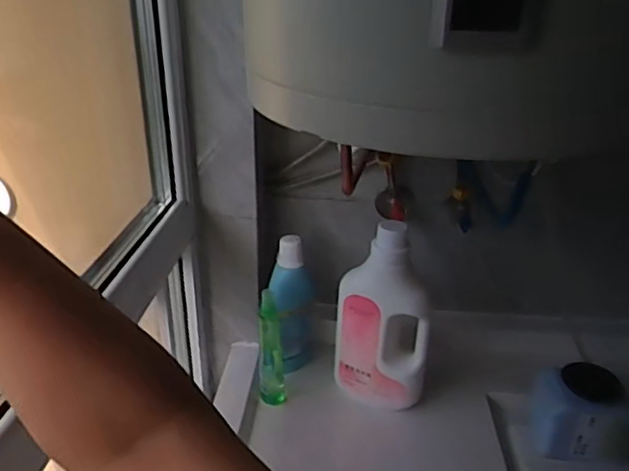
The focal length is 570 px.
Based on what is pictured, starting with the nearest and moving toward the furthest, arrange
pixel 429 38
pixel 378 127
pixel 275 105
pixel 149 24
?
pixel 429 38
pixel 378 127
pixel 275 105
pixel 149 24

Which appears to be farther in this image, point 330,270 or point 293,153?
point 330,270

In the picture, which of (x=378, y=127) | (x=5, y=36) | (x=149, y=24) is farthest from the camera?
(x=5, y=36)

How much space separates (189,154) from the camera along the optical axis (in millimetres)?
902

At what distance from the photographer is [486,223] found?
93.2 centimetres

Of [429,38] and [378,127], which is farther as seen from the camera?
[378,127]

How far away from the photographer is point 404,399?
0.907 metres

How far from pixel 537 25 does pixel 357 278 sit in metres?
0.500

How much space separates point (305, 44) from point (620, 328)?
0.747 m

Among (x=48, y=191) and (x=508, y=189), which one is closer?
(x=508, y=189)

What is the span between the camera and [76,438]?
0.325 metres

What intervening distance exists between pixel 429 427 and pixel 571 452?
208 mm

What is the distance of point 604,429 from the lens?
81.1 centimetres

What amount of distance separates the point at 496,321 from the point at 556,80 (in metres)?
0.607

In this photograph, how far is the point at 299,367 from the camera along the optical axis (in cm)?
103.6

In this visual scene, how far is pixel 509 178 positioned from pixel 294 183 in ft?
1.321

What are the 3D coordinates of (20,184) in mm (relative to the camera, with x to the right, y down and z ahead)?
(-495, -85, 972)

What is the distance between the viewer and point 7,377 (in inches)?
12.79

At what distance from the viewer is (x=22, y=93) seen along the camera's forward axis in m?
0.902

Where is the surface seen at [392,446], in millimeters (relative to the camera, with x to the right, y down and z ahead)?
(129, 350, 942)

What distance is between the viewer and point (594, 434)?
816 mm

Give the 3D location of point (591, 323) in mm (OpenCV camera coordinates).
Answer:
(476, 151, 967)

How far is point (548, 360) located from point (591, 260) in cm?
21.7
